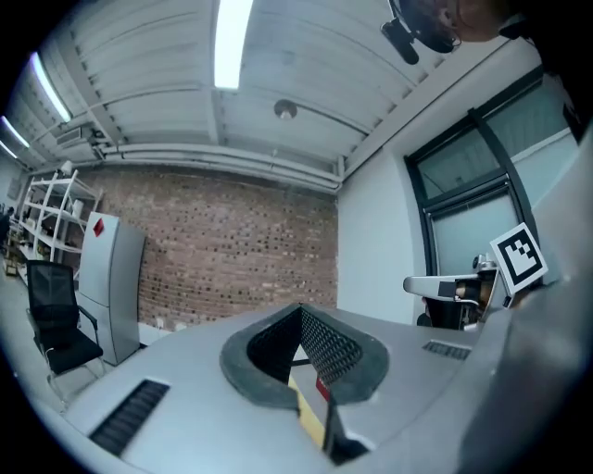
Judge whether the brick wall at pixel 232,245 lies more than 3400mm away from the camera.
no
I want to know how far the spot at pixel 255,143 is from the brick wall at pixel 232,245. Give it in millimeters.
My estimate is 1333mm.
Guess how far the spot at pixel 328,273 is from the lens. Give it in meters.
1.815m, roughly.
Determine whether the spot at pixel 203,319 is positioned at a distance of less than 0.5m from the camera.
no
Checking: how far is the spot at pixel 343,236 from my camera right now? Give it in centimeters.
It's about 187.5cm away.
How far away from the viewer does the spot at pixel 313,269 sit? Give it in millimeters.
Maybe 1759mm.
